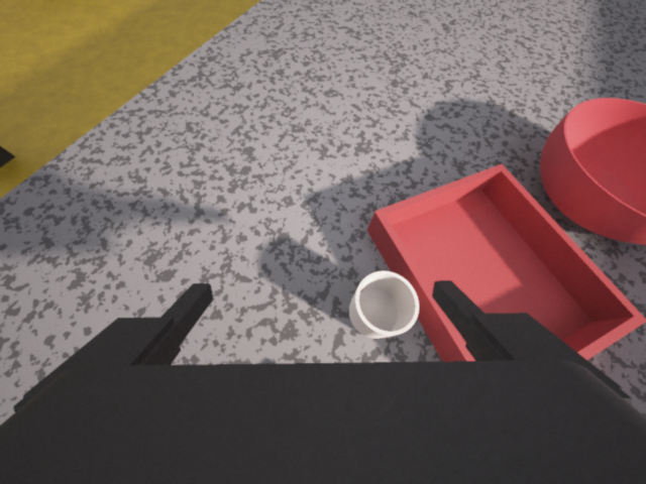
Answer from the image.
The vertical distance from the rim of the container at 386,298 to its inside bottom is 0.030 metres.
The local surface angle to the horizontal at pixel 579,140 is 50°.
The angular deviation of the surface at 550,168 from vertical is 16°.
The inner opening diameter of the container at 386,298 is 0.033 metres.
